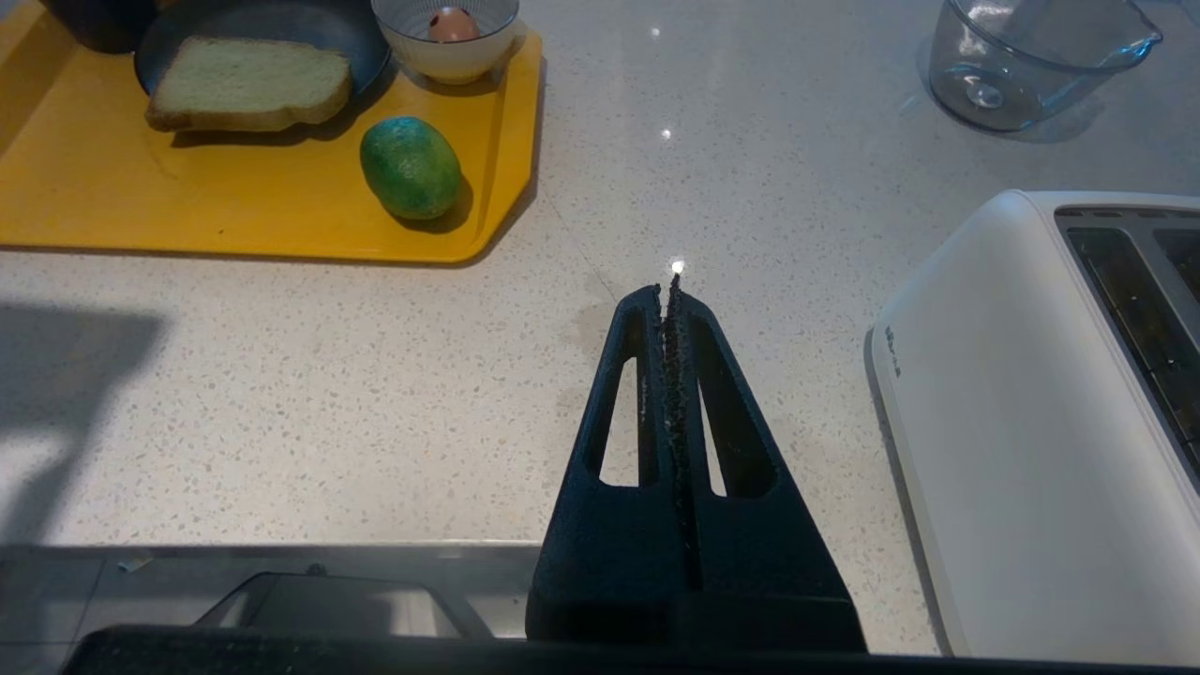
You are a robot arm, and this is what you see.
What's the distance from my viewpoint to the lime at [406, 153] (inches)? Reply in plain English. The lime at [406, 153] sits 15.5 inches from the camera.
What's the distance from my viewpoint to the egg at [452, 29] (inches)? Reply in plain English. The egg at [452, 29] sits 19.1 inches from the camera.
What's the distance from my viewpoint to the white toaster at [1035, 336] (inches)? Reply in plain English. The white toaster at [1035, 336] sits 10.0 inches from the camera.
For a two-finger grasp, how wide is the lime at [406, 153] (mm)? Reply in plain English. To fit around the lime at [406, 153], the fingers should spread 58 millimetres.
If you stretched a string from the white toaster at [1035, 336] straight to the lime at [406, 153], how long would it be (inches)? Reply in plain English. The lime at [406, 153] lies at a distance from the white toaster at [1035, 336] of about 14.1 inches.
